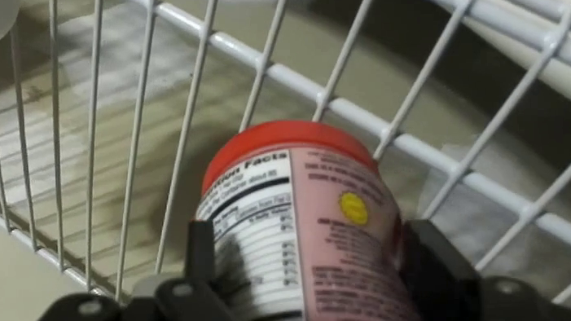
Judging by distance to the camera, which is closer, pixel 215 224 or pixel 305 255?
pixel 305 255

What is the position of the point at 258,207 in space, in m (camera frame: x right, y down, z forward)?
(-0.008, 0.013, 0.166)

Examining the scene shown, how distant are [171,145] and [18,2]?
12.01 inches

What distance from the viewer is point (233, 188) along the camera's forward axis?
0.178 metres

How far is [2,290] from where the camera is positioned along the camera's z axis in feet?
1.331

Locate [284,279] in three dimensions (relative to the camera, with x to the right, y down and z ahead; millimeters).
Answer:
(0, 28, 144)

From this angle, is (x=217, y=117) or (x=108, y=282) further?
(x=217, y=117)

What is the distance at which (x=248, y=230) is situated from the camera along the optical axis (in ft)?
0.527

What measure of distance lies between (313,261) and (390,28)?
2.211 ft

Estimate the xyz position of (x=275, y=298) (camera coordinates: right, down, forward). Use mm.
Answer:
(-2, 32, 139)

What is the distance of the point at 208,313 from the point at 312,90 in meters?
0.116

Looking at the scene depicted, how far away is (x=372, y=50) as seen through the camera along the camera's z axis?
751 millimetres

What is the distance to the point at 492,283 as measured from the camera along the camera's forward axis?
0.135 metres

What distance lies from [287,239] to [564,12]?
0.100m

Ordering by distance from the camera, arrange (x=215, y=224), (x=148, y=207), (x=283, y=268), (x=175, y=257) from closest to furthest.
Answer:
(x=283, y=268) → (x=215, y=224) → (x=175, y=257) → (x=148, y=207)

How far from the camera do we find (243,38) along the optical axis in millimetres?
707

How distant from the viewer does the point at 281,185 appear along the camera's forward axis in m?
0.170

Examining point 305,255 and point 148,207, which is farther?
point 148,207

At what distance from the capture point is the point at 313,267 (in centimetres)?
14.6

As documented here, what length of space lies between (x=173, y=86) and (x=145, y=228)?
0.621 feet

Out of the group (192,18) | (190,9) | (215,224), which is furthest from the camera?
(190,9)

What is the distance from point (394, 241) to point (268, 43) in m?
0.082

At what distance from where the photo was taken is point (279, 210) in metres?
0.163
